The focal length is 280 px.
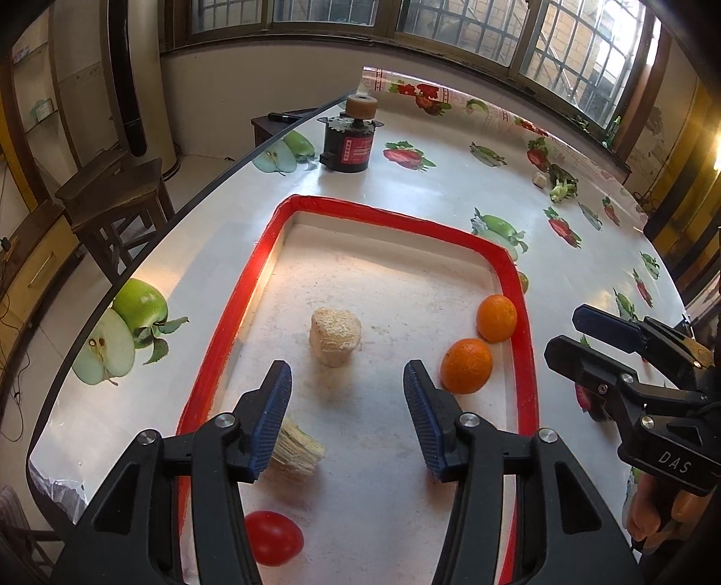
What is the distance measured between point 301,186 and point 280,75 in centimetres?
132.6

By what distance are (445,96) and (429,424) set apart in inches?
20.60

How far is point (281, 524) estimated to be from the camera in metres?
0.096

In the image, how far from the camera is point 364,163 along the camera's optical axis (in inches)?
12.03

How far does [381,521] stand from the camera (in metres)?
0.119

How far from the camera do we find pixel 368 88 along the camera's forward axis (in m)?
0.395

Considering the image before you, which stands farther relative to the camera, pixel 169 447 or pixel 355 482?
pixel 355 482

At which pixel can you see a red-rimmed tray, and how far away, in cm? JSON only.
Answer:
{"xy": [525, 315], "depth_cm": 18.2}

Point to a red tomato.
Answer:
[273,538]

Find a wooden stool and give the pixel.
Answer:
[113, 198]

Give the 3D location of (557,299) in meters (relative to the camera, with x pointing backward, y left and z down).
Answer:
(-0.238, -0.229, 0.005)

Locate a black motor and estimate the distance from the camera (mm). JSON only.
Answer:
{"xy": [352, 144], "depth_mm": 275}

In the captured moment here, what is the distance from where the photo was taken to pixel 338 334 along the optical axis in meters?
0.153

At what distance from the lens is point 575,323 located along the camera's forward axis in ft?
0.449

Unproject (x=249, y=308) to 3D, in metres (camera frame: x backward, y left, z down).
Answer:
(-0.186, 0.067, 0.010)

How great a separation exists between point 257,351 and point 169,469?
0.112 metres

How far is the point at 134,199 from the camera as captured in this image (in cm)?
66.7

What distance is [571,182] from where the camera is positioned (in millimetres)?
394

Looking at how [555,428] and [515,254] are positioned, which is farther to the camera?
[515,254]

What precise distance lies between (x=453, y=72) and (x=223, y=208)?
1.241 m

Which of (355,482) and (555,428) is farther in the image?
(555,428)
